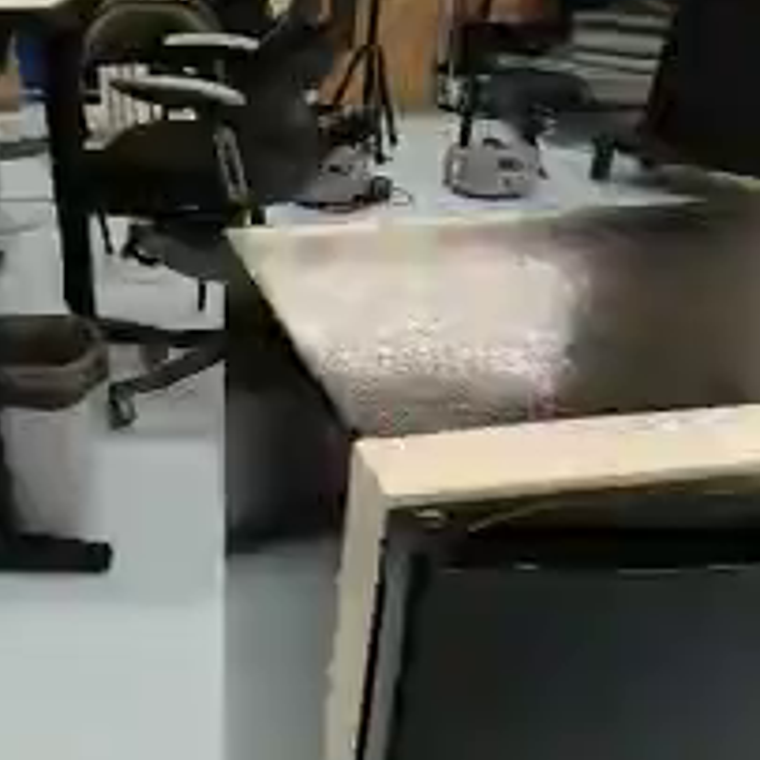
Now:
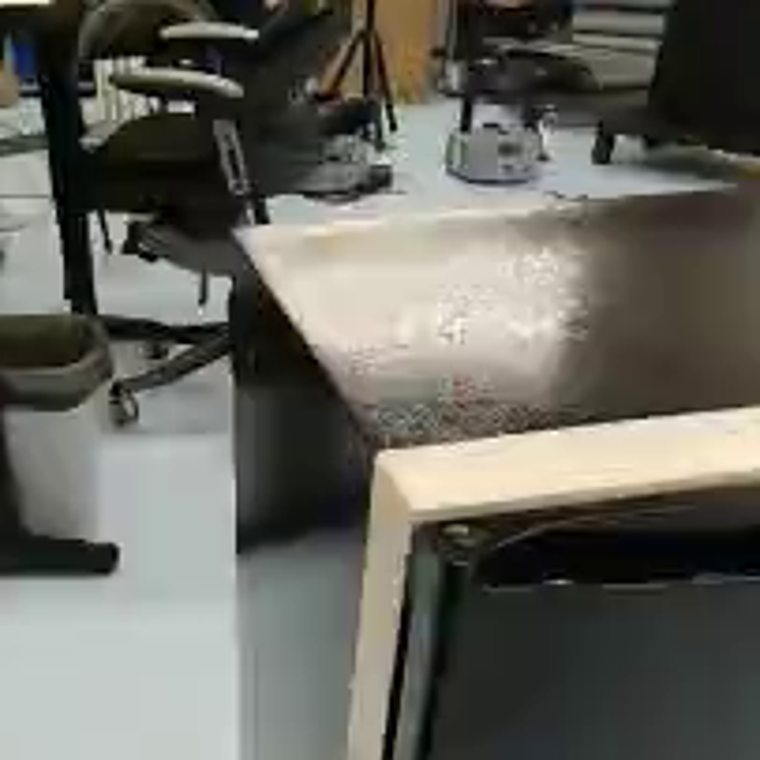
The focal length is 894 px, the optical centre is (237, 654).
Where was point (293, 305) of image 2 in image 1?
[280, 302]
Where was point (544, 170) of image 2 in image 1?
[542, 185]
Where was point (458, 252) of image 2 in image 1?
[443, 256]
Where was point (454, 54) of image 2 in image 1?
[456, 70]
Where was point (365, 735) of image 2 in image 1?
[341, 720]
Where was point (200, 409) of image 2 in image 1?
[195, 412]
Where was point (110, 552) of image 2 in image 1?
[104, 551]
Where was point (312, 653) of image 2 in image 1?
[294, 642]
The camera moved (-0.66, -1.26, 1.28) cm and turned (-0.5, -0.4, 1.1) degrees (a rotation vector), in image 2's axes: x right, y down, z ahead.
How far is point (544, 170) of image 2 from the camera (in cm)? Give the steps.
Match in image 1: (542, 185)
Lens distortion: small
With the camera's turn undone = (542, 185) rotated by (0.5, 0.4, -1.1) degrees = (541, 168)
Parallax in x = 541 - 544 = -3 px, too small to triangulate
Estimated depth: about 378.6 cm
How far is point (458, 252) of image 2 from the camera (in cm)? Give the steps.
Match in image 1: (443, 256)
Lens distortion: small
With the camera's turn undone = (443, 256) rotated by (0.5, 0.4, -1.1) degrees = (443, 242)
Parallax in x = 443 - 458 = -15 px
Pixels from centre = 443 - 237 = 206 px
Depth = (focal length * move right - pixels from centre * move ahead) / parallax = (894 * (-0.66) - 206 * 1.28) / (-15) = (-590.04 - 263.68) / (-15) = -853.72 / (-15) = 56.9 cm
